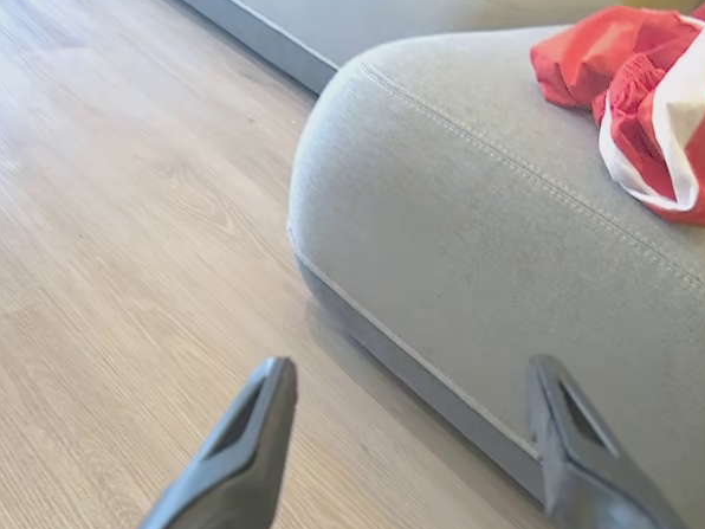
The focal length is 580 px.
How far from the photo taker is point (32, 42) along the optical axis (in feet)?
3.805

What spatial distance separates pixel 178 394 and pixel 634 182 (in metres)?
0.500

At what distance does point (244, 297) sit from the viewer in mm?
773

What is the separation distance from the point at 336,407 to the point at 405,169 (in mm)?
296

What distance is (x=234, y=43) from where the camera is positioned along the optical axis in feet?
4.477

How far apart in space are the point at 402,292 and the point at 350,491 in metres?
0.214

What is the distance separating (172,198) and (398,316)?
465mm

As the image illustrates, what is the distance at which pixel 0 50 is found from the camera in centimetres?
111.2

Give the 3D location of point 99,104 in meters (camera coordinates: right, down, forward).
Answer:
(-0.420, -0.266, 1.047)

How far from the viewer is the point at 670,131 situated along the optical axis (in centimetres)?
38.8

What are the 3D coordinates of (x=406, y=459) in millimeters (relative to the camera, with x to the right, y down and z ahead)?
(59, 217, 632)

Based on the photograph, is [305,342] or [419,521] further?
[305,342]

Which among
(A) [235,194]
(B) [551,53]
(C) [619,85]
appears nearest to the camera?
(C) [619,85]

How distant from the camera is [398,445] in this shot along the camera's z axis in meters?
0.642

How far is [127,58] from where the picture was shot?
119.2cm

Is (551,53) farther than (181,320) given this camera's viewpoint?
No

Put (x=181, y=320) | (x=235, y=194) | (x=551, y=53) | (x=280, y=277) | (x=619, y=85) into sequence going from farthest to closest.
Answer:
(x=235, y=194)
(x=280, y=277)
(x=181, y=320)
(x=551, y=53)
(x=619, y=85)

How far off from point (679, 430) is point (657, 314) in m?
0.093

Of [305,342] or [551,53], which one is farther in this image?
[305,342]

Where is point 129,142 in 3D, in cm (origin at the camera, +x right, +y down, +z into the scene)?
(-35.1, -19.2, 98.5)

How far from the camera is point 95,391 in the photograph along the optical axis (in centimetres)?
62.8

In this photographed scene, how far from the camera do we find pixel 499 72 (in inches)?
21.28

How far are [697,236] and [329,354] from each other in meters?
0.450
